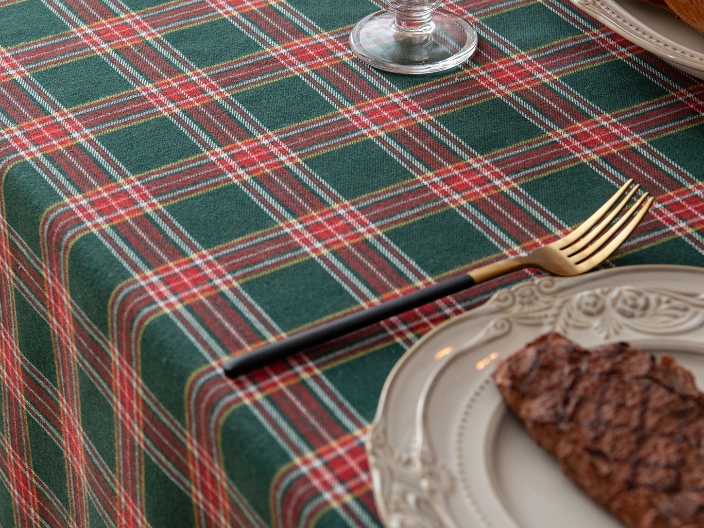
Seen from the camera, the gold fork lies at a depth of 62.9 cm.
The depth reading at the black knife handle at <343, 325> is 59.7 cm.
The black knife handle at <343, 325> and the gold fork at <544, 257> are 9.4 cm apart.
